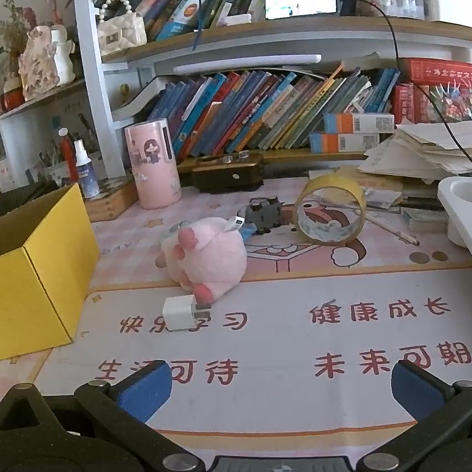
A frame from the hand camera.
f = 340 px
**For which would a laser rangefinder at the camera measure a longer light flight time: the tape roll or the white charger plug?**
the tape roll

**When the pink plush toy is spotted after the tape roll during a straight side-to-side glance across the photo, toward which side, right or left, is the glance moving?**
left

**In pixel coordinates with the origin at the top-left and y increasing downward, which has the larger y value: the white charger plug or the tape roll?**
the white charger plug

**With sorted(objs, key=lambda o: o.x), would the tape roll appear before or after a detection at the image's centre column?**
after

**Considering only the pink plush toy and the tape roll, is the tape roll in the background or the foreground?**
the background

